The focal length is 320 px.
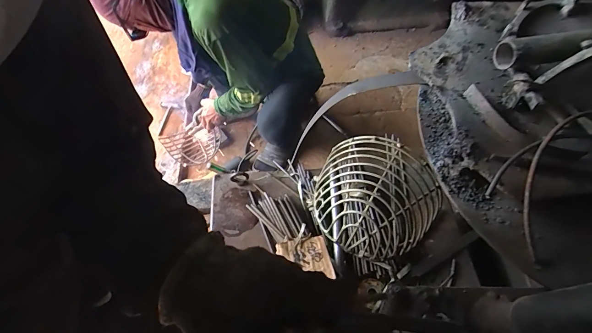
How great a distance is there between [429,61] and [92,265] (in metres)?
0.42

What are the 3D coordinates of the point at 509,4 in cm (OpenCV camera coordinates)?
(29.7, -22.5, 44.0)

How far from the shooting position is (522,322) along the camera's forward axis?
0.793ft

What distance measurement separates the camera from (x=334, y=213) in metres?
0.60

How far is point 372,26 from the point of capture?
5.286 ft

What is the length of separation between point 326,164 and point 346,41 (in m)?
1.19

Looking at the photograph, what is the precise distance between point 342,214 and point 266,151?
29.24 inches

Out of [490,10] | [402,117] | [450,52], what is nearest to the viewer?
[450,52]

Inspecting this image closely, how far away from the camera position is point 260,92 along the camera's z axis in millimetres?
972

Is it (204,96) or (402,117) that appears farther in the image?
(402,117)

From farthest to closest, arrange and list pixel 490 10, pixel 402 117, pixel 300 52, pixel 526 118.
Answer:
1. pixel 402 117
2. pixel 300 52
3. pixel 490 10
4. pixel 526 118

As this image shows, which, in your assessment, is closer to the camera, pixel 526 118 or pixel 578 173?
pixel 578 173

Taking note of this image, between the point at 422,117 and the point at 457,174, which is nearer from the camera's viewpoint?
the point at 457,174

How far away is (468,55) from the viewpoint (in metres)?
0.41

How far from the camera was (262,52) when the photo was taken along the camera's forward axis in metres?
0.87

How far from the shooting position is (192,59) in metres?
0.92

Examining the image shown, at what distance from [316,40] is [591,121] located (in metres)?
1.45

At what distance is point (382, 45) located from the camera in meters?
1.61

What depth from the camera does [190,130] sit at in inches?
50.21

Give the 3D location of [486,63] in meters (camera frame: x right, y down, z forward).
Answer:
(0.240, -0.129, 0.400)

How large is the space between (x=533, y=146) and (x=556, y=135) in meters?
0.03

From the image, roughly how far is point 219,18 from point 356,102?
2.694ft

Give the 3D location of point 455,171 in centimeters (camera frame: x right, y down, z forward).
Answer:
(17.5, 0.6, 34.9)
